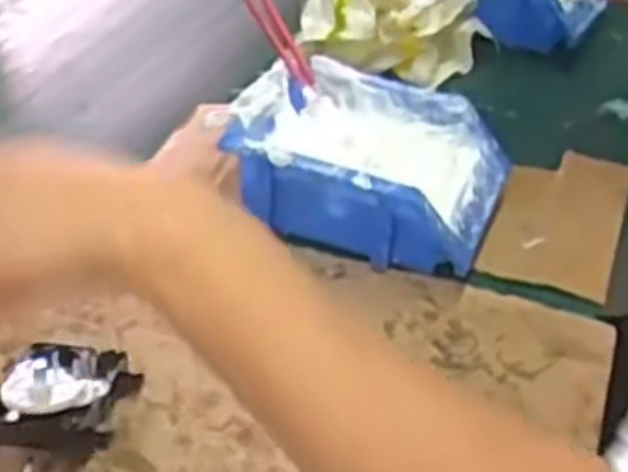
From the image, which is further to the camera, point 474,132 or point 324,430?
point 474,132

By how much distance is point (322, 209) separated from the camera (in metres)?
0.758

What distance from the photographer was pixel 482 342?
0.707m

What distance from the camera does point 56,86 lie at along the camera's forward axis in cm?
100.9

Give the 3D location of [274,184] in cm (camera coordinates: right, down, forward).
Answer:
(-2.8, -3.6, 75.5)

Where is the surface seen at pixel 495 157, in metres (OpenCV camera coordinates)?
(0.132, -0.058, 0.797)

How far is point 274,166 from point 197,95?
0.864 feet

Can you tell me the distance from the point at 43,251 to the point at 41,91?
1.891 ft

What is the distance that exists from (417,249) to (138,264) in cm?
34.0

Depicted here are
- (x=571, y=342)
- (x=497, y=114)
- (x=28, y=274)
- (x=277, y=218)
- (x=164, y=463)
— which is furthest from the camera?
(x=497, y=114)

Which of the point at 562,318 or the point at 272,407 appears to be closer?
the point at 272,407

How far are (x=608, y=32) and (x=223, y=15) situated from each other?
0.382 meters

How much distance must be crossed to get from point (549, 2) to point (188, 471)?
1.945 feet

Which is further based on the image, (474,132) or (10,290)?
(474,132)

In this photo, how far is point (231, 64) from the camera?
0.996 m

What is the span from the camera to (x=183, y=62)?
0.985m

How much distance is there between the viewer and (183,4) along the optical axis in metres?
1.037

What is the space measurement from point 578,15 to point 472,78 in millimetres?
127

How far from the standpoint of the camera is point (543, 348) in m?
0.701

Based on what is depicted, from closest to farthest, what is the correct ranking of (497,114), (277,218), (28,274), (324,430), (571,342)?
(324,430) < (28,274) < (571,342) < (277,218) < (497,114)

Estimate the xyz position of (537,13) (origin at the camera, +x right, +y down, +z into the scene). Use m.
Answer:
(0.207, -0.206, 1.010)

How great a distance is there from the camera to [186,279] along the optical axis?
43.3 cm

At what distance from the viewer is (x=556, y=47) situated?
1027 mm
